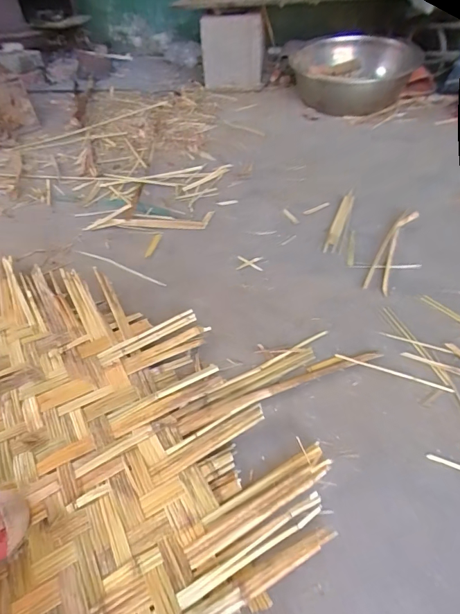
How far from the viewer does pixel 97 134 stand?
1.158m

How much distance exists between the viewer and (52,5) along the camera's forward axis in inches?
59.76

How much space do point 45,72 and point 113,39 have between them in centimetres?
37.4

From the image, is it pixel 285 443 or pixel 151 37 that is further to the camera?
pixel 151 37

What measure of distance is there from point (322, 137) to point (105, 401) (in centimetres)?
85.3

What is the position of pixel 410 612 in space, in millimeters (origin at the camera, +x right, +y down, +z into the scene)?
(172, 292, 378)

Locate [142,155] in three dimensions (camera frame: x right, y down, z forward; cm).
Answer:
(-23.7, -41.0, 107.1)

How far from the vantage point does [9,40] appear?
1.449m

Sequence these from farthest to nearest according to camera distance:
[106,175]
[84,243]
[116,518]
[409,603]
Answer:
[106,175]
[84,243]
[116,518]
[409,603]

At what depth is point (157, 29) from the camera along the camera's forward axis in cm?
160.7

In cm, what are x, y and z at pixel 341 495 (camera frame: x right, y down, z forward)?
(12.7, 21.4, 45.0)

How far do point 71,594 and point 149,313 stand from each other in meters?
0.399

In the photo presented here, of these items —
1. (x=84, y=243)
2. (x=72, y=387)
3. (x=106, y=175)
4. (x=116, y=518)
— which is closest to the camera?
(x=116, y=518)

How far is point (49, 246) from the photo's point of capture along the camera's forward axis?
2.697 feet

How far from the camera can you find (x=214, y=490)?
1.508ft

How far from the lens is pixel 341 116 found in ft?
3.559

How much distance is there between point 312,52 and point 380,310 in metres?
0.889

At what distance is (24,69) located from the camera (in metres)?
1.475

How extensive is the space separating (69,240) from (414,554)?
78.2cm

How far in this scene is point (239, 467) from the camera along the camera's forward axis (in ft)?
1.569

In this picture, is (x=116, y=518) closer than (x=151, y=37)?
Yes

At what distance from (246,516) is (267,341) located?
0.251m

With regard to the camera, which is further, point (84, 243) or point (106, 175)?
point (106, 175)
